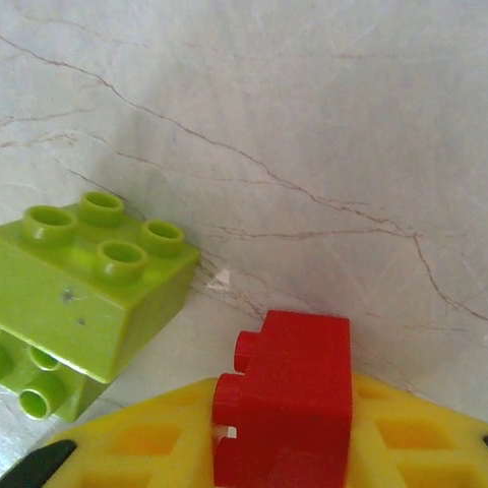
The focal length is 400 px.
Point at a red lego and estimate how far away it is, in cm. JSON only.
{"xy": [287, 407], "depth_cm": 6.6}
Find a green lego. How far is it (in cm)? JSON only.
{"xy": [81, 280], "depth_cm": 7.1}
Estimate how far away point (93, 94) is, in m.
0.091
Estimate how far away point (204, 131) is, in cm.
8.8
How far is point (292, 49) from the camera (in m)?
0.078
